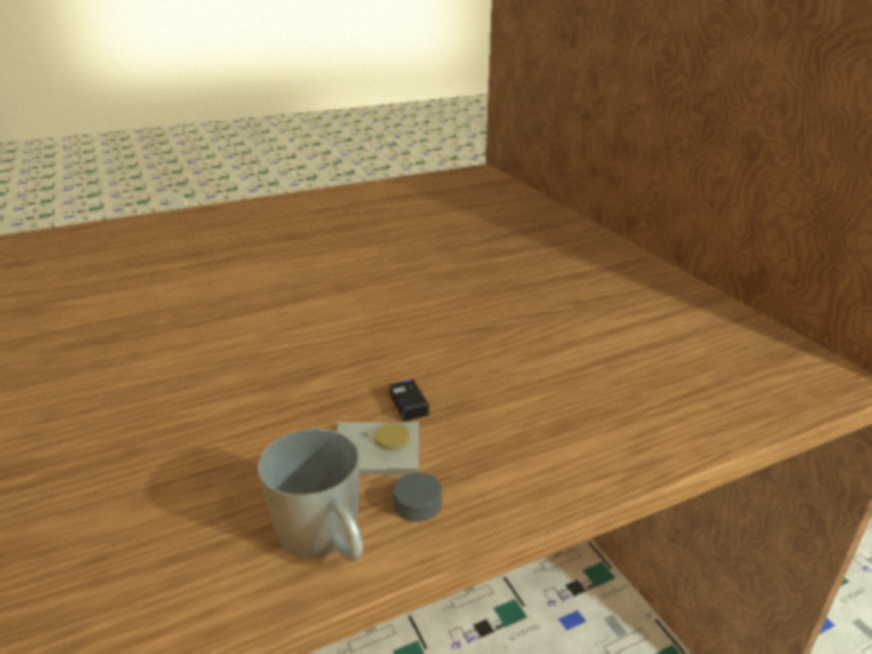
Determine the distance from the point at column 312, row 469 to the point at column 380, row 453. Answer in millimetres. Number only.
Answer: 82
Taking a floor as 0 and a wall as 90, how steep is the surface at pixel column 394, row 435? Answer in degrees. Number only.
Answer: 2
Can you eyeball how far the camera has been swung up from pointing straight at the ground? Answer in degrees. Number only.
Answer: 60
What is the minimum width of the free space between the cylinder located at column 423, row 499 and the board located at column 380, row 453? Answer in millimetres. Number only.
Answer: 18
